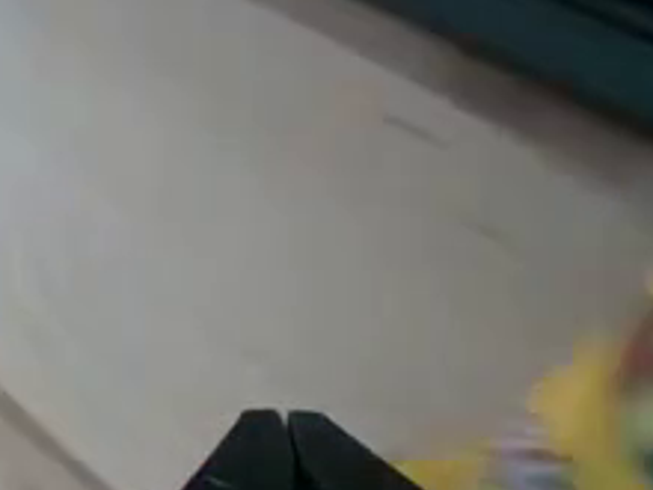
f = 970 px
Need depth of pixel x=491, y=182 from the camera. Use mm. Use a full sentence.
The distance between the lens and pixel x=491, y=182 is 141 millimetres.

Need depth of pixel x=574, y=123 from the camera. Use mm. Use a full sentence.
In this image, the depth of pixel x=574, y=123 is roughly 137 millimetres.

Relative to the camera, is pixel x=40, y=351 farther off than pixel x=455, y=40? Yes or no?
Yes

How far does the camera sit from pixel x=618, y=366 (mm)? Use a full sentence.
Pixel x=618, y=366 sits 109 millimetres from the camera.

